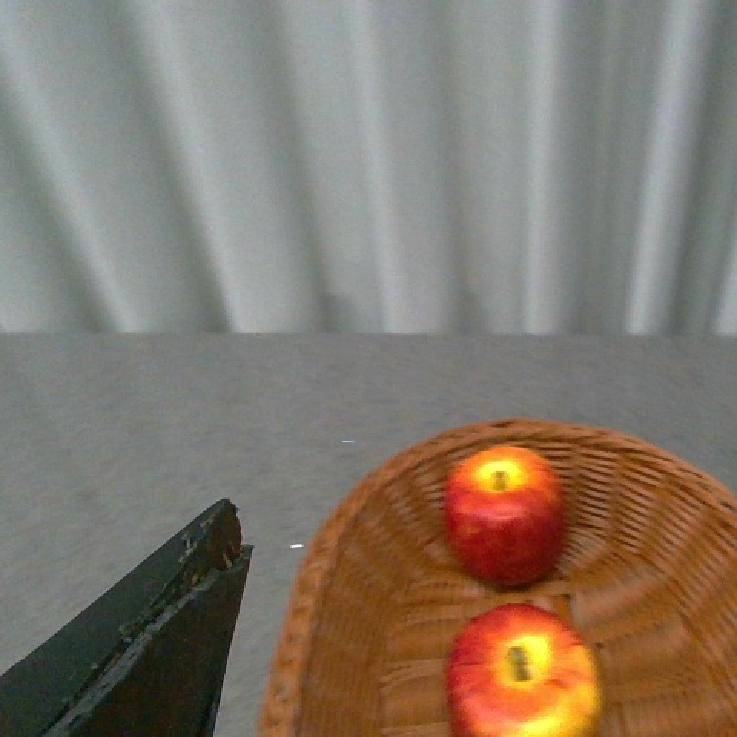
L/R offset to the apple basket at 650,582 from the tips? [cm] Count right as positive. Answer: +11.7
L/R offset to the red apple at 502,495 from the tips? [cm] Count right as positive. Answer: +3.0
Wrist camera view: which way, up or down, to aim the gripper at the apple basket at 650,582? Answer: down
what's the forward distance to the red apple at 502,495 from the fingertips along the approach axis
[cm] Answer: 17.0
Along the gripper's pointing direction, how far is the fingertip plane from the apple basket at 650,582? [cm] Answer: 16.5
